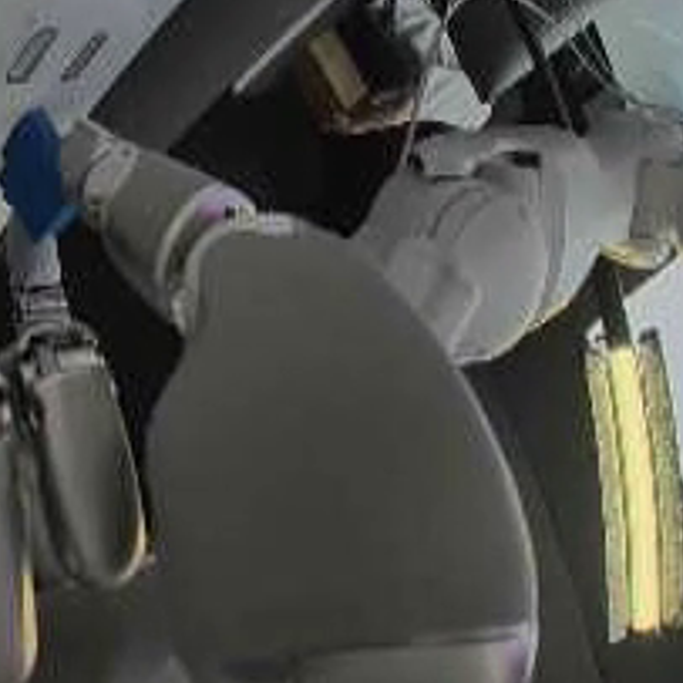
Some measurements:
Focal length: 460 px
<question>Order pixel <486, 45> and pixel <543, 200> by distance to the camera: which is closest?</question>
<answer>pixel <543, 200></answer>
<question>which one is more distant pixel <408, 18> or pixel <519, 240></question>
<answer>pixel <408, 18></answer>
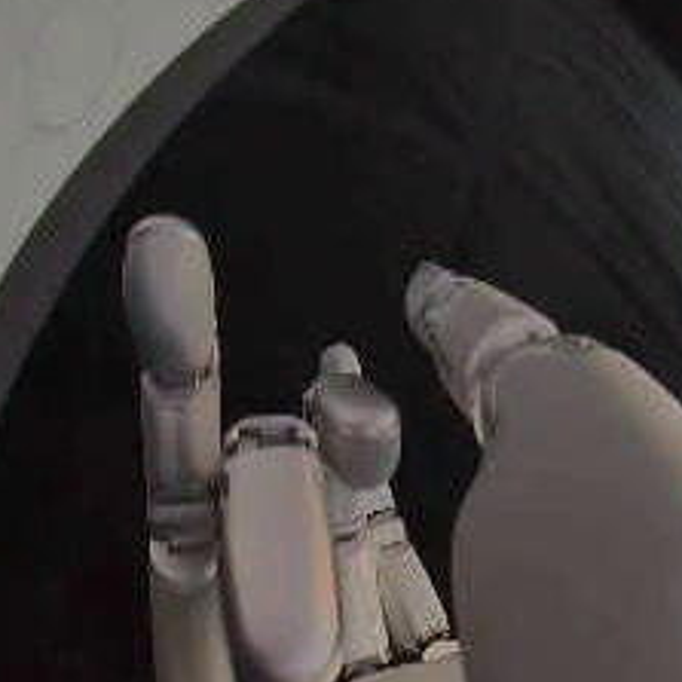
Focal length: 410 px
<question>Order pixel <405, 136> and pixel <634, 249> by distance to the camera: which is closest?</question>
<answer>pixel <405, 136></answer>
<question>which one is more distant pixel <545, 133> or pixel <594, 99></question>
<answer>pixel <594, 99></answer>
